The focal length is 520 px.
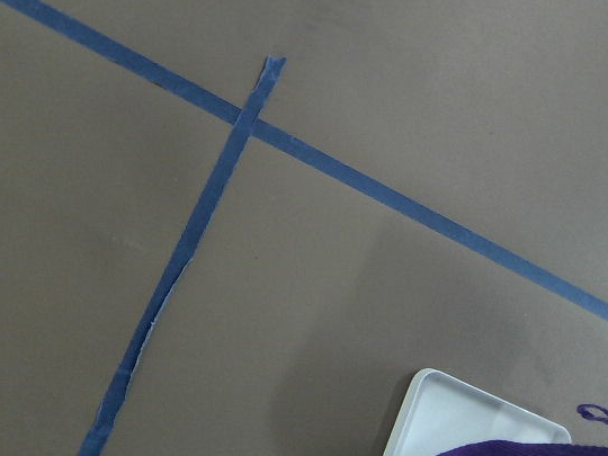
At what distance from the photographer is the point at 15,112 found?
0.823 feet

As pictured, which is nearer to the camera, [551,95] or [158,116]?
[158,116]

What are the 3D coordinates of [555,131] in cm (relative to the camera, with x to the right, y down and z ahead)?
(15.8, -6.1, 33.3)

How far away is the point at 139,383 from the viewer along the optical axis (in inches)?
10.13

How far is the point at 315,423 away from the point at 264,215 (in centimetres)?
11.3

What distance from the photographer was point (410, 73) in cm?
30.9

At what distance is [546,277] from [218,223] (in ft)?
0.66

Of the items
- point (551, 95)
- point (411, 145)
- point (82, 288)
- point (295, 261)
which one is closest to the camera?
point (82, 288)

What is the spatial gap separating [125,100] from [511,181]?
0.23m

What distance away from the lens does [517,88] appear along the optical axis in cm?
32.8

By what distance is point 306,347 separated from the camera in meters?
0.28

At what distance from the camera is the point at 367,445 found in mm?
285

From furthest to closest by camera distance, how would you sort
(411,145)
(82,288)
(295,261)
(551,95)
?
(551,95), (411,145), (295,261), (82,288)

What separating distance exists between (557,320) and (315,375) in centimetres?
15.3

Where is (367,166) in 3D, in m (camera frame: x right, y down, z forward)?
(0.036, -0.035, 0.297)

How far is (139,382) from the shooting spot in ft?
0.84

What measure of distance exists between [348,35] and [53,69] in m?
0.16

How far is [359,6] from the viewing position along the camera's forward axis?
0.30m

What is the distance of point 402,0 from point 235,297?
0.657 ft

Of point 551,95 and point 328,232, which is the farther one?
point 551,95

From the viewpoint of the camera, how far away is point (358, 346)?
0.941ft

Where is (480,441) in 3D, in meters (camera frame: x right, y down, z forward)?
(0.093, 0.114, 0.283)
